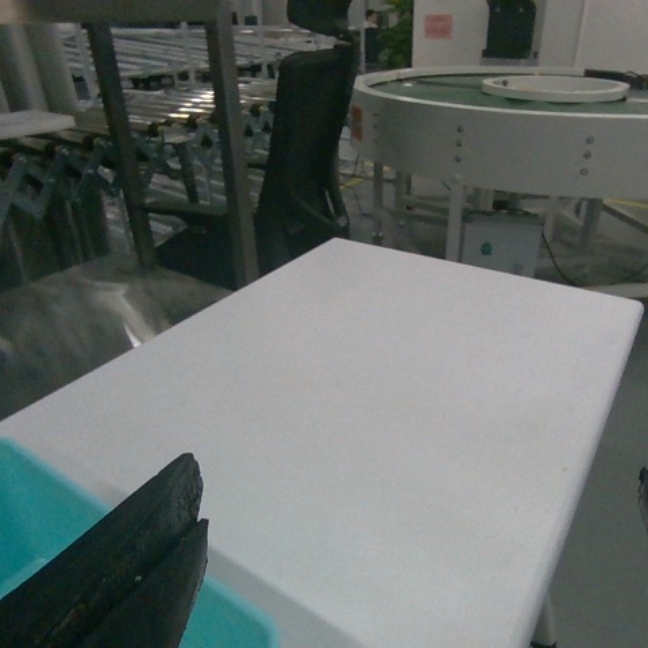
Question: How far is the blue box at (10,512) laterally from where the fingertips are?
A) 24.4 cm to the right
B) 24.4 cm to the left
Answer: B

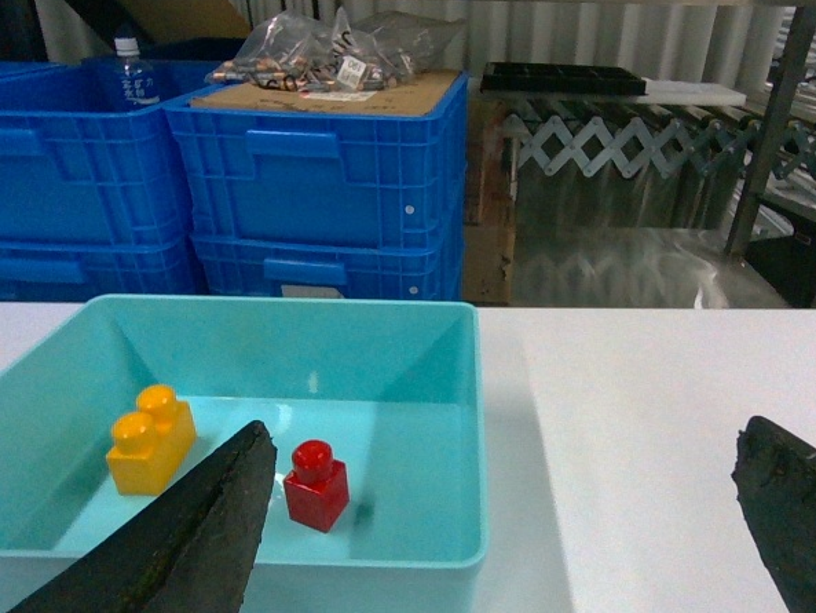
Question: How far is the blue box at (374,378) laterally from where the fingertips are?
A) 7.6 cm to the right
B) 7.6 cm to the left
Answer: B

